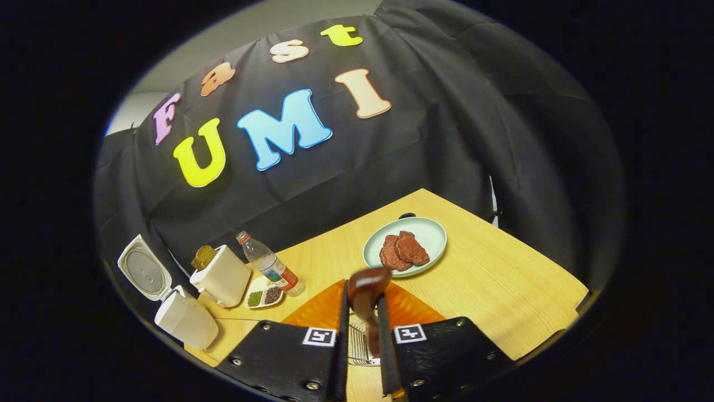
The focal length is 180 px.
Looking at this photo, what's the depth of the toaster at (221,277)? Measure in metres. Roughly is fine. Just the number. 0.39
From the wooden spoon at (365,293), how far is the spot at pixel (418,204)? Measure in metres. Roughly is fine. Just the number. 0.50
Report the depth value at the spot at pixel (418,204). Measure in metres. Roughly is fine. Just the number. 0.56
